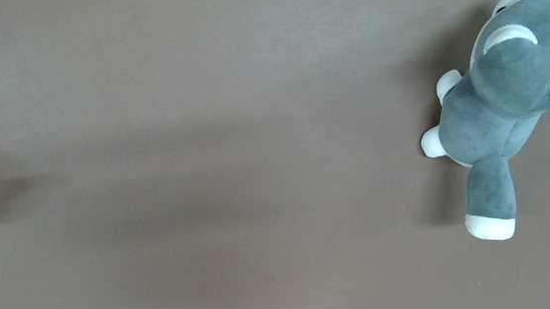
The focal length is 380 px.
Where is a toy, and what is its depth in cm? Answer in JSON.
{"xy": [515, 79], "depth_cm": 36.0}
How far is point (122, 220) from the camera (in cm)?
55.4
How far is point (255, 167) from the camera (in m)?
0.529
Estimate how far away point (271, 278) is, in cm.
58.5
